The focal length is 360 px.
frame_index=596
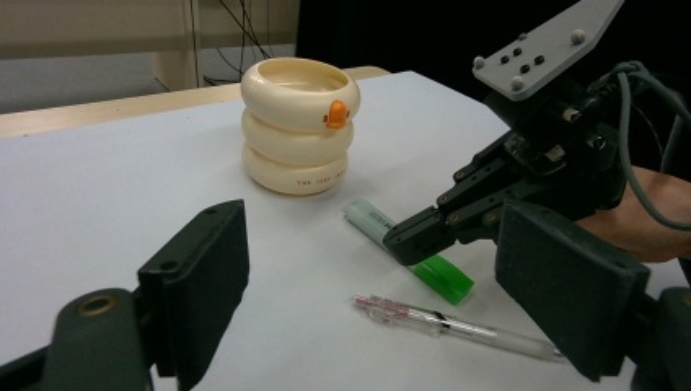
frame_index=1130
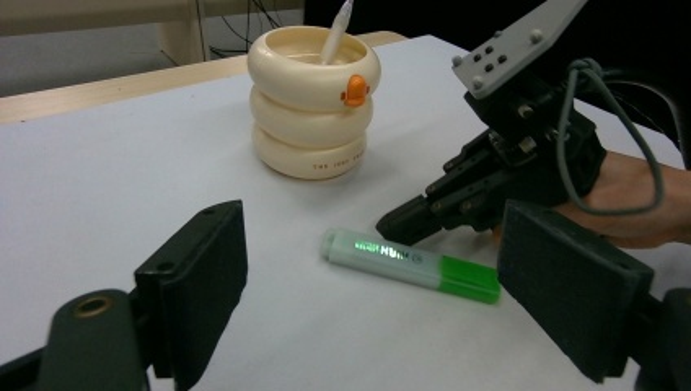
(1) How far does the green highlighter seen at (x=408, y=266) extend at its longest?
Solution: 12.2 centimetres.
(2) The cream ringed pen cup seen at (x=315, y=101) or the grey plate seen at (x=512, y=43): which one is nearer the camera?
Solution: The grey plate.
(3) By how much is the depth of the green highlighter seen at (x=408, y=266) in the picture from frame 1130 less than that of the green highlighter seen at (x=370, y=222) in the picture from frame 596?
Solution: 6.2 centimetres.
